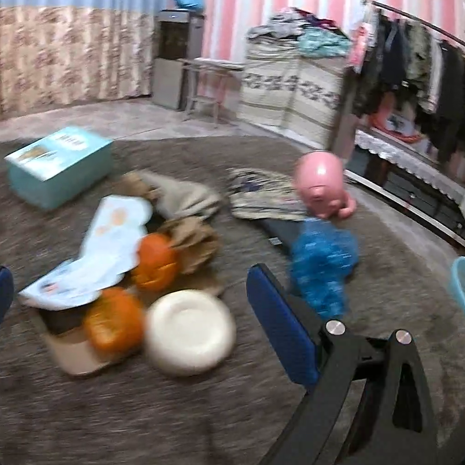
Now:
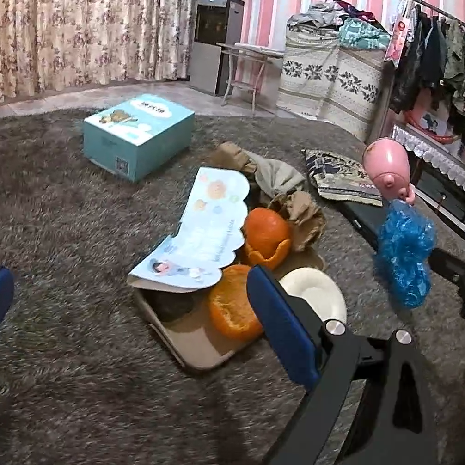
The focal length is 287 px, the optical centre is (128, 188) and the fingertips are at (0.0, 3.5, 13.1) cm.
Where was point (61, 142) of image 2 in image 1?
out of view
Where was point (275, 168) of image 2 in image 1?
[185, 191]
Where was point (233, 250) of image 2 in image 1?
[122, 273]
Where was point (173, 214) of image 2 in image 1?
[79, 240]
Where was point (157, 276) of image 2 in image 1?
[43, 295]
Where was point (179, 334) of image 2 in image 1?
[65, 345]
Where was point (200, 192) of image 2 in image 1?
[104, 219]
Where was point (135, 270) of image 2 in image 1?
[25, 290]
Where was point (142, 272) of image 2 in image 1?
[31, 292]
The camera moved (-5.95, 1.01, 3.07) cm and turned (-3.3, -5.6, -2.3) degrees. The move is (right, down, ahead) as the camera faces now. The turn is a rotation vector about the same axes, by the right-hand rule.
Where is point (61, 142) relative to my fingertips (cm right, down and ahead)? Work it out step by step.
Match in image 1: out of view, so can't triangulate
Estimated depth ≈ 32.4 cm
Right of the camera ≈ -7.7 cm
Down from the camera ≈ -5.3 cm
Offset = (right, down, depth) - fingertips = (-7.7, -5.3, 32.4) - (0.0, 3.5, 13.1) = (-7.7, -8.8, 19.3) cm
Is that point where the fingertips would close? no
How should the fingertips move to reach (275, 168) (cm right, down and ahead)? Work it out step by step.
Match in image 1: (185, 191)
Lens distortion: too large to triangulate
Estimated depth ≈ 27.3 cm
Right of the camera ≈ 15.5 cm
Down from the camera ≈ -2.1 cm
Offset = (right, down, depth) - fingertips = (15.5, -2.1, 27.3) - (0.0, 3.5, 13.1) = (15.5, -5.6, 14.2) cm
Is that point where the fingertips would close? no
